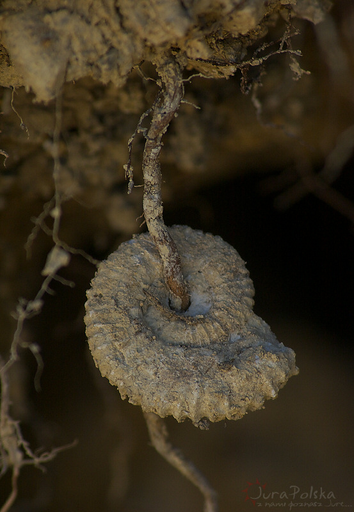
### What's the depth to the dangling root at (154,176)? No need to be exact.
15 cm

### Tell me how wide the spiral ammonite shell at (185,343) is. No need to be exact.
6 cm

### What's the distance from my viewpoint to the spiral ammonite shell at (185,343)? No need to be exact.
15 cm

